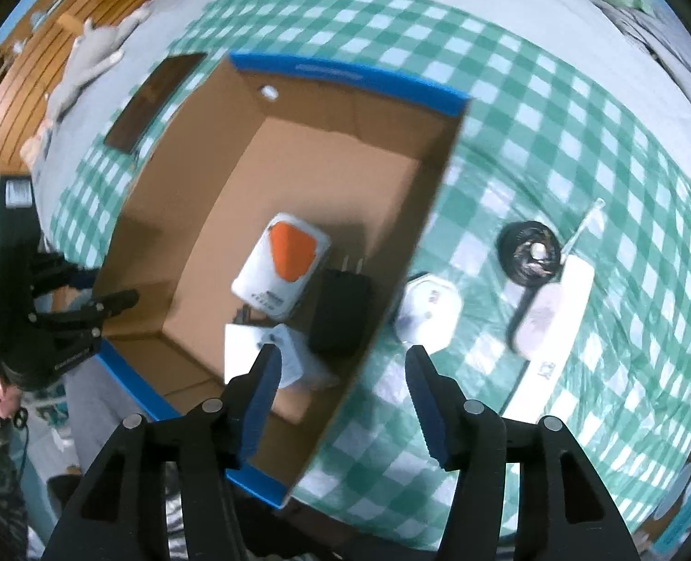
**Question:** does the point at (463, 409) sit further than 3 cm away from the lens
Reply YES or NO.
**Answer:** YES

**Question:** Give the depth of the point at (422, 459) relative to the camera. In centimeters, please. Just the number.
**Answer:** 22.9

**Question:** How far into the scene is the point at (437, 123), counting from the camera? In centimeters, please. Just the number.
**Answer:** 19.3

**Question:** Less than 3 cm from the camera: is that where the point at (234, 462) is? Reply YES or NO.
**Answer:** NO

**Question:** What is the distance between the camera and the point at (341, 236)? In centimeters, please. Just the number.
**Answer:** 26.7

